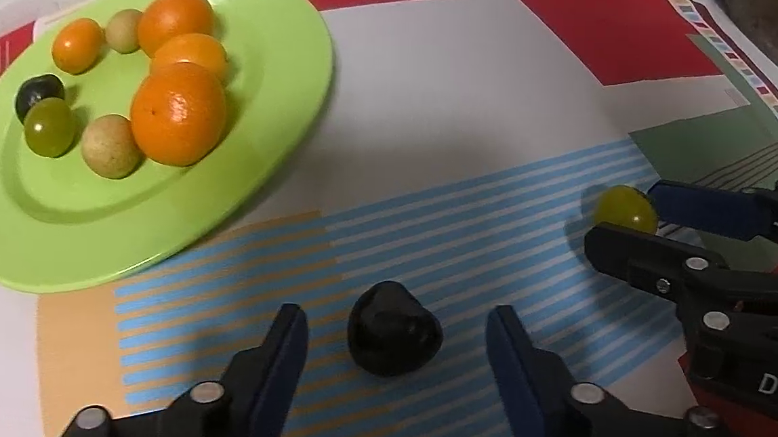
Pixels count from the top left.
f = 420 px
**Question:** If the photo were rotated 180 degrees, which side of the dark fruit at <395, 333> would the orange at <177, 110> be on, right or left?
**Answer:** Right.

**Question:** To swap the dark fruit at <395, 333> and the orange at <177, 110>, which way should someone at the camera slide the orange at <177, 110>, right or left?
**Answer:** Right.

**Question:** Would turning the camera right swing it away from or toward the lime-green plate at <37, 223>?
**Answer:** Away from.

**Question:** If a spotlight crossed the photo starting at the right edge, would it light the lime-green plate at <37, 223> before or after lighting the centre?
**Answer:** After.

